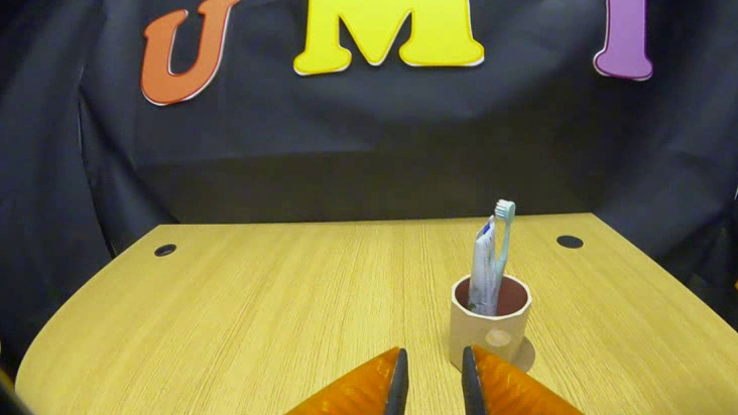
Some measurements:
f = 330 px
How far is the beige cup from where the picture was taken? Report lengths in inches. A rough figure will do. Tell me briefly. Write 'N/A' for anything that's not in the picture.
Somewhere near 9 inches.
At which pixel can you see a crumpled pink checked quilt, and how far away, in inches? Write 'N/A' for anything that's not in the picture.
N/A
